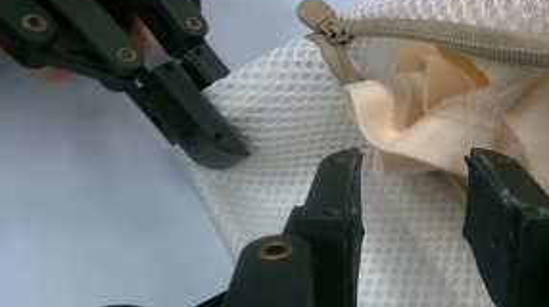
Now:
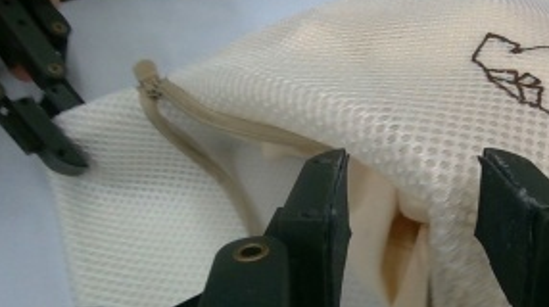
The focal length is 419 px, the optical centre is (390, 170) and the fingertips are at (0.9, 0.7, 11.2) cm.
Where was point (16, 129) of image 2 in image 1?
[159, 109]
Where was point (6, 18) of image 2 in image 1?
out of view
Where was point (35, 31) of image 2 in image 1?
out of view
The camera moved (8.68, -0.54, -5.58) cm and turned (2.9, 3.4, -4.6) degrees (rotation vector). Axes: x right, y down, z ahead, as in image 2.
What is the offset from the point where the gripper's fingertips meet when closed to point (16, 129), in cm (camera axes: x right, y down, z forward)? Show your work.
In image 1: (159, 109)
Lens distortion: small
Corrected for the turn = (159, 109) rotated by (-2.9, -3.4, 4.6) degrees = (132, 109)
Shift in x = 132 - 16 = 116 px
Pixels from centre = 132 - 390 = -258 px
Depth = (focal length * move right - pixels from centre * move ahead) / shift = (419 * 8.68 - (-258) * (-5.58)) / 116 = (3636.92 - 1439.64) / 116 = 2197.28 / 116 = 18.9 cm
Right of the camera ≈ -17.1 cm
Down from the camera ≈ -1.9 cm
From the fingertips = (right, down, depth) - fingertips = (-17.1, -1.9, 18.9) - (0.9, 0.7, 11.2) = (-18.0, -2.6, 7.7) cm
Between the fingers? no
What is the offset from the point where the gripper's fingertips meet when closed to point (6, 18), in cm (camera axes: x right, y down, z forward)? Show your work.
In image 1: out of view, so can't triangulate
Estimated depth ≈ 19.5 cm
Right of the camera = (x - centre x) * depth / focal length = (6 - 390) * 19.5 / 419 = -17.9 cm
Down from the camera = (y - centre y) * depth / focal length = (18 - 170) * 19.5 / 419 = -7.1 cm
From the fingertips = (right, down, depth) - fingertips = (-17.9, -7.1, 19.5) - (0.9, 0.7, 11.2) = (-18.8, -7.8, 8.3) cm
Between the fingers? no
